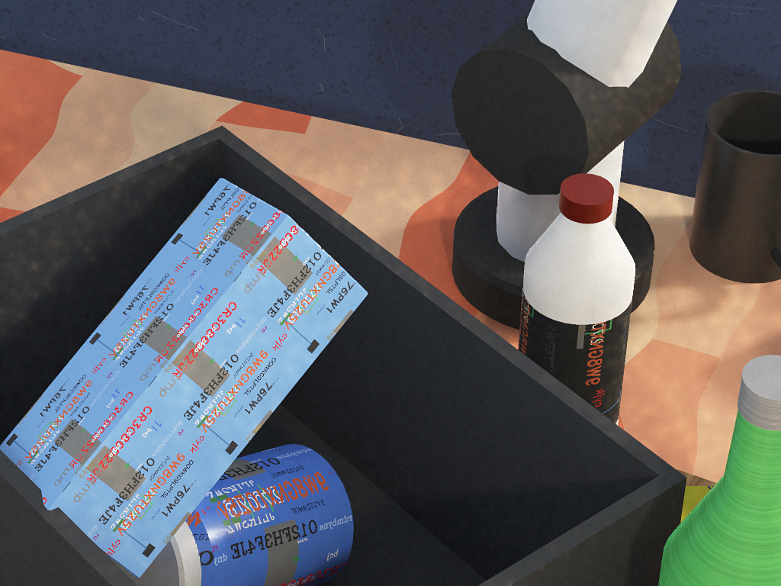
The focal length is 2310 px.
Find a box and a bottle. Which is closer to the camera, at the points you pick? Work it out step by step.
Box: pixel (182, 374), depth: about 111.6 cm
Bottle: pixel (580, 296), depth: about 130.3 cm
Compare the depths: 111.6 < 130.3
Closer: box
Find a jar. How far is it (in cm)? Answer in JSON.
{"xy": [261, 526], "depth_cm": 121.2}
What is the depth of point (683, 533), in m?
1.048
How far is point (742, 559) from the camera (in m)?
1.021
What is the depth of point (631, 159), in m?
1.765
